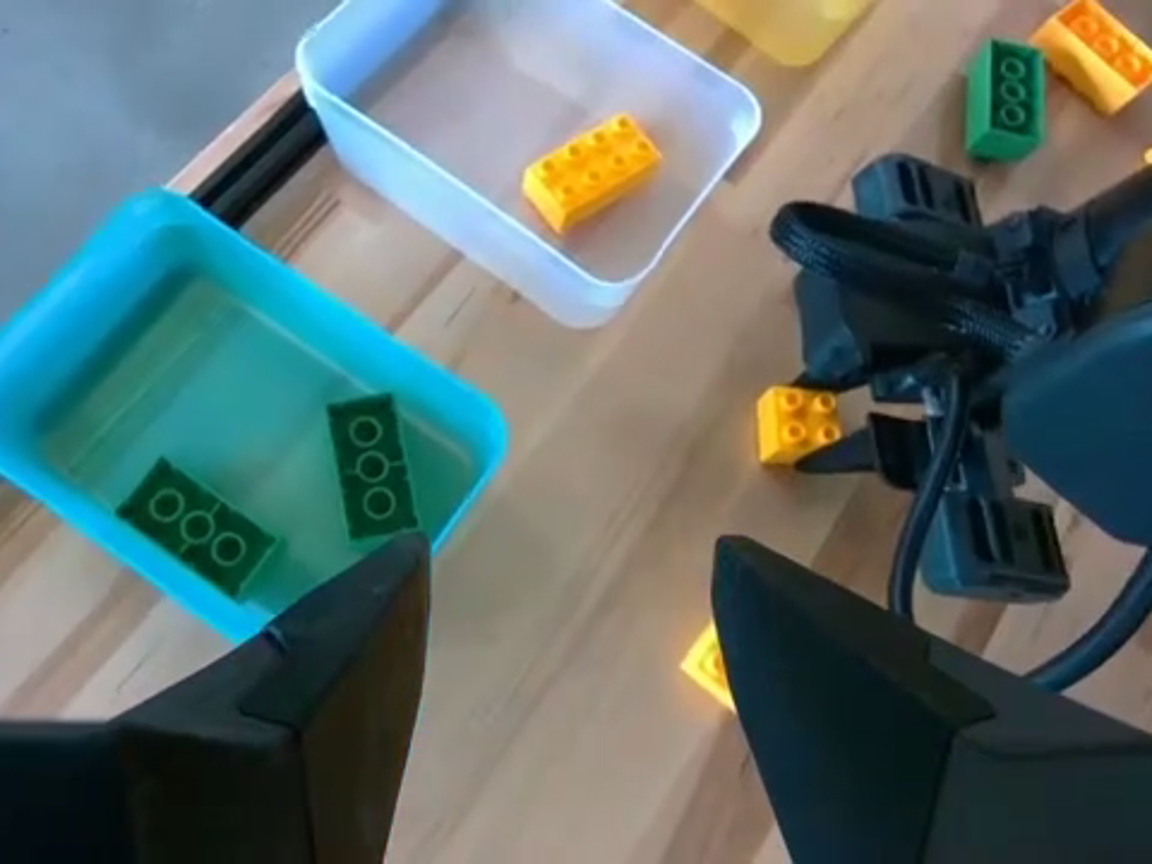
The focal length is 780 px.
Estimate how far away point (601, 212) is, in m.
0.406
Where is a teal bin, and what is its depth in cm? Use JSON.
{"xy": [164, 373], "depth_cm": 36.2}
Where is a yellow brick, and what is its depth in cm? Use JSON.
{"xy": [591, 171], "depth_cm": 38.5}
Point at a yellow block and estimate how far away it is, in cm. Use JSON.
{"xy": [1098, 56], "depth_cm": 44.2}
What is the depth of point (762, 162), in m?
0.426
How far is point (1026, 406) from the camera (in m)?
0.204
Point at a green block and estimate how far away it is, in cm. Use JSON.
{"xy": [361, 418], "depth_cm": 34.0}
